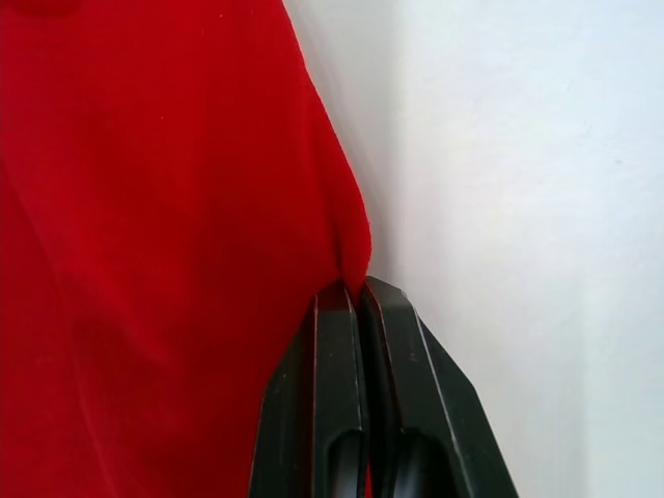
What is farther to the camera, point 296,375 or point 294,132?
point 294,132

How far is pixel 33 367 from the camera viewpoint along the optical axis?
0.10 meters

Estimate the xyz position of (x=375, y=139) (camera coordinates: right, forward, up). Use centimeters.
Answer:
(1.1, 9.9, 2.5)

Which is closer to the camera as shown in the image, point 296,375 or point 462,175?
point 296,375

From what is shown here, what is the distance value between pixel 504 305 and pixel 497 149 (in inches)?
1.44

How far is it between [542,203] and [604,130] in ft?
0.07

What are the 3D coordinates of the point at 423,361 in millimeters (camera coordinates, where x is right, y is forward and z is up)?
(15, 65, -19)

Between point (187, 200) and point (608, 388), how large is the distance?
109mm

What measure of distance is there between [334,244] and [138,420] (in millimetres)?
63

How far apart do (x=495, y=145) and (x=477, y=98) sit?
12mm

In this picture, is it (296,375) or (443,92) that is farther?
(443,92)

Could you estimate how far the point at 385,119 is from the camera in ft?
0.32

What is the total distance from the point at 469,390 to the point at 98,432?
8.9 cm

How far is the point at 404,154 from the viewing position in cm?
9.7

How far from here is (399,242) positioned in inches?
3.89

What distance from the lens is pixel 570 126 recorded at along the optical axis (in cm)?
9.2

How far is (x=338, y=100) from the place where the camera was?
0.10 meters

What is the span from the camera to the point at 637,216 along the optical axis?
3.63 inches

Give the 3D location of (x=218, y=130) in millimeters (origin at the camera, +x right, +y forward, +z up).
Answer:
(-26, 93, 26)

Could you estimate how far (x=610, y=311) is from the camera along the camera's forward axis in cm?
9.4

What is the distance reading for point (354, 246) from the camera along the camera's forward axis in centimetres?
8.7
